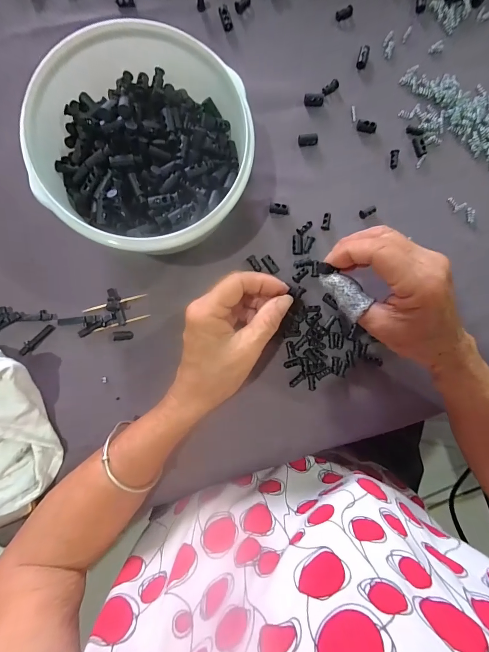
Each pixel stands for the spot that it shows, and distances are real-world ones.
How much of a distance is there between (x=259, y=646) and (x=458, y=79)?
49.4 cm

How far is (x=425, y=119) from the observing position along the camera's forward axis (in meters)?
0.320

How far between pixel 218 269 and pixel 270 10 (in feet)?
0.850

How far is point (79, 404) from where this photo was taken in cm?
29.5

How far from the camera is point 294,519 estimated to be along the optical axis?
26.4 cm

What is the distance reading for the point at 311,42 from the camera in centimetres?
31.3

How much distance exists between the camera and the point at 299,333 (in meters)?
0.312

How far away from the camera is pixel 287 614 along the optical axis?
0.179 meters

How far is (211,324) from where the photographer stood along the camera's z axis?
23.2cm

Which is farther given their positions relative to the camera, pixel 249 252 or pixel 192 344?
pixel 249 252

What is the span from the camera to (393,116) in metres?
0.318

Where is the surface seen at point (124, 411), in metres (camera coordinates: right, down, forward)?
(-0.114, 0.081, 0.298)

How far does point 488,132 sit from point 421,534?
38.9cm

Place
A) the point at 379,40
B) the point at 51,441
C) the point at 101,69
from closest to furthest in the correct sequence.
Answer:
the point at 101,69
the point at 51,441
the point at 379,40

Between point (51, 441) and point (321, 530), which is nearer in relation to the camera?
point (321, 530)

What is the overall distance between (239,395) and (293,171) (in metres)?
0.229

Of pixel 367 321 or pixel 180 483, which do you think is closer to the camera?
pixel 367 321

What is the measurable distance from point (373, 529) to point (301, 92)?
1.283ft

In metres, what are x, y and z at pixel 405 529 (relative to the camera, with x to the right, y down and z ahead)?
(0.126, 0.160, 0.246)

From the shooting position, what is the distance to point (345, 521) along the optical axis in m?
0.235

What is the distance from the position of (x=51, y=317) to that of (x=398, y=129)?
38.7cm

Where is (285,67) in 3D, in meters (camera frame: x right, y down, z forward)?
(0.040, -0.255, 0.310)

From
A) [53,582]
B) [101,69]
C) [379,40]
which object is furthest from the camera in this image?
[379,40]
